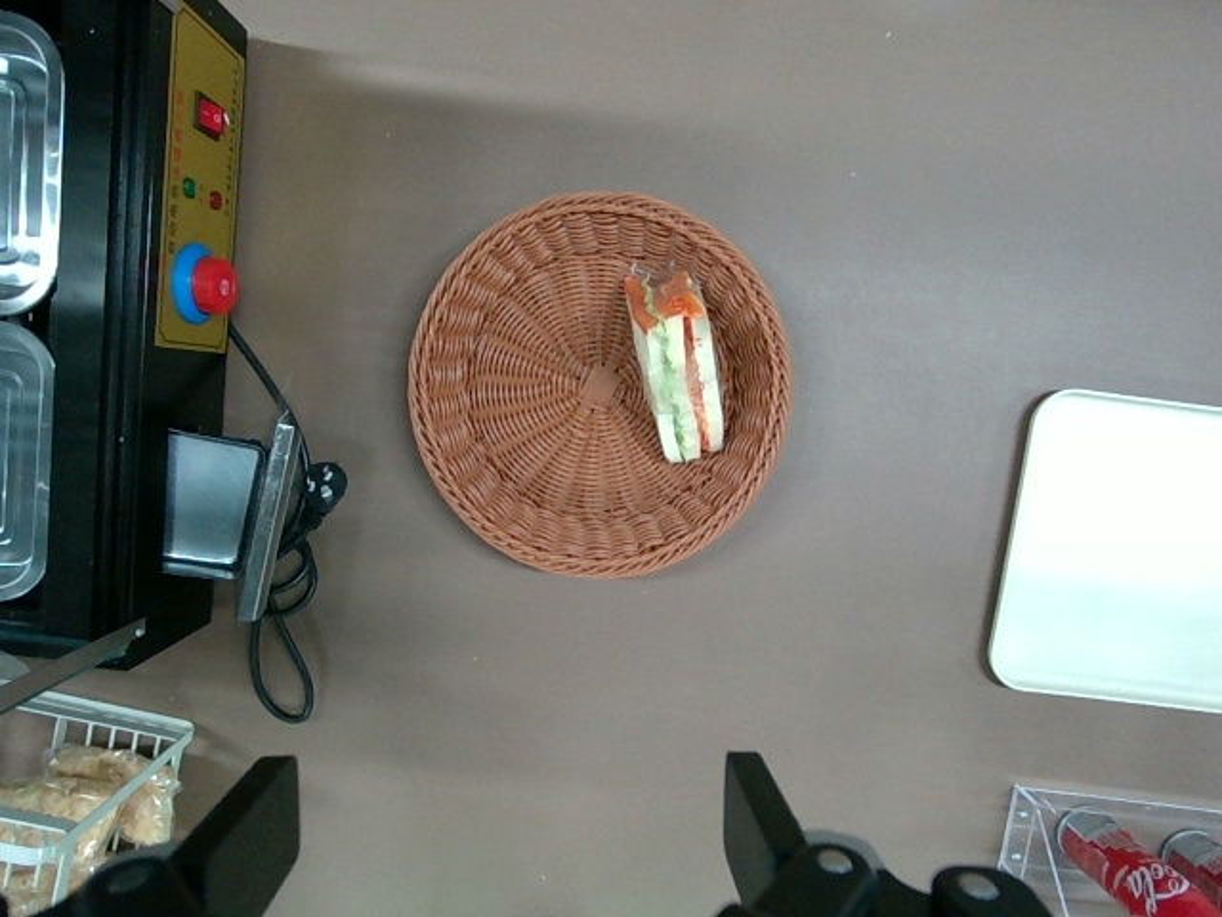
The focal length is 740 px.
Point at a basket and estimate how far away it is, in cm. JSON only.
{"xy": [516, 363], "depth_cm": 59.8}
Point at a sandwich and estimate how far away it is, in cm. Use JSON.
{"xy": [676, 363], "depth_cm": 50.9}
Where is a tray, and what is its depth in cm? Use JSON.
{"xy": [1127, 554], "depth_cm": 63.1}
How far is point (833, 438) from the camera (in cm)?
62.2
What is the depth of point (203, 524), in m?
0.535
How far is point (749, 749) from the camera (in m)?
0.646
